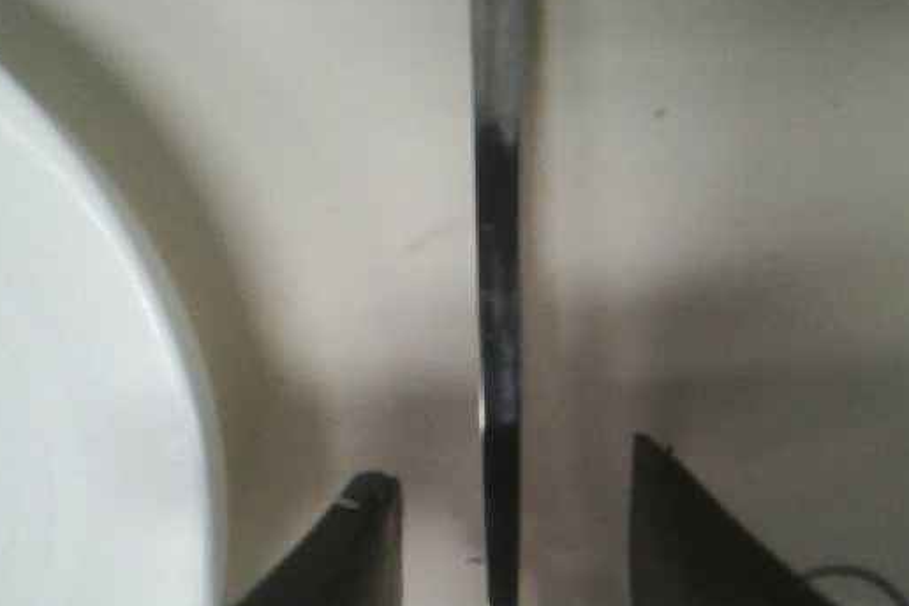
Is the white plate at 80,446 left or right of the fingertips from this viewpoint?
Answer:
left
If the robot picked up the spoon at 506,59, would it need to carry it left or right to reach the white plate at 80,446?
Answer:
left
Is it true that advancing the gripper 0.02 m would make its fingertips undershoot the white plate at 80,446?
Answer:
yes
